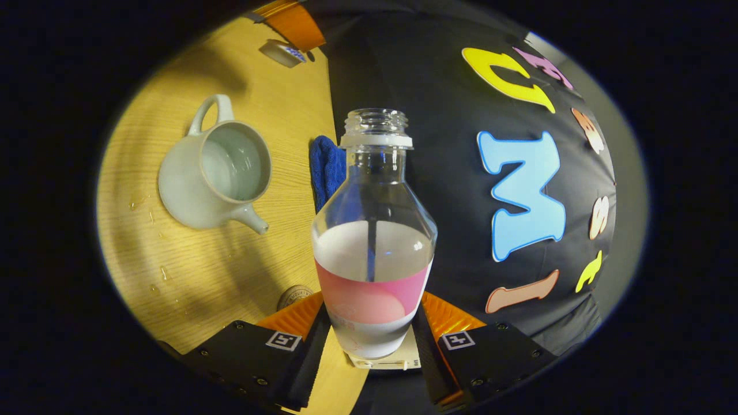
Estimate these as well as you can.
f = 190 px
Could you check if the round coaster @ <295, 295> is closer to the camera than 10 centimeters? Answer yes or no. No
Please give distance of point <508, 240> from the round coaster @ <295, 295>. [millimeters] Approximately 470 millimeters
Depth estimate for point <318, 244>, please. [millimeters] Approximately 73 millimeters
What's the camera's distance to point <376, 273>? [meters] Approximately 0.07 meters
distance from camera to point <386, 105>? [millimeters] Approximately 365 millimeters
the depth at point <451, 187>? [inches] Approximately 14 inches
